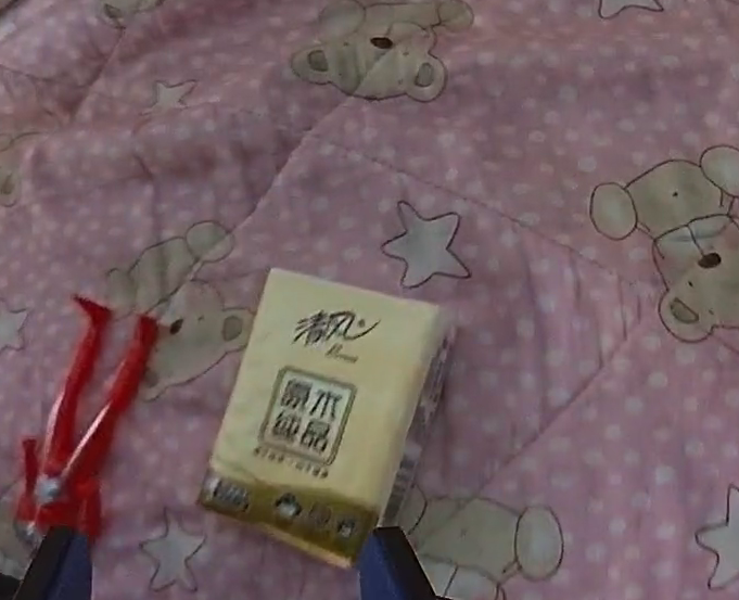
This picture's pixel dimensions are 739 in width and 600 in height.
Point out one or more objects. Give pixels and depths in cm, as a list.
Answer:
- pack (327, 443): 17.3 cm

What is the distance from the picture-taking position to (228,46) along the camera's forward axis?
249mm

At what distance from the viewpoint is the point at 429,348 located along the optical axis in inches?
6.98

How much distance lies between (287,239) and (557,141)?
0.09 m

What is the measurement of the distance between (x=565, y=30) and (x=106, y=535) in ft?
0.78

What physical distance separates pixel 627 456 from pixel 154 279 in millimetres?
169

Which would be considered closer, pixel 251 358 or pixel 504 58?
pixel 251 358

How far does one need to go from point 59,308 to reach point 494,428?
0.17 meters

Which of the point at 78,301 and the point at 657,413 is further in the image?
the point at 78,301

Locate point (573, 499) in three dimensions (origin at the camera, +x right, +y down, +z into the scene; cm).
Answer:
(5.9, 5.3, 17.5)

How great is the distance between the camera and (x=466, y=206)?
204 mm

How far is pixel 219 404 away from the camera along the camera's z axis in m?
0.21

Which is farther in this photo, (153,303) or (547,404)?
(153,303)

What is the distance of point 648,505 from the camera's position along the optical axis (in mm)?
168

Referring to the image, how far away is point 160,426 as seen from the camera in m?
0.22

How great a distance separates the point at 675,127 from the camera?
7.58 inches

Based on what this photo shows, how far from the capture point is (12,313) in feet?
0.83

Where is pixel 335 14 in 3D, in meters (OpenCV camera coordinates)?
(-0.008, -0.106, 0.234)
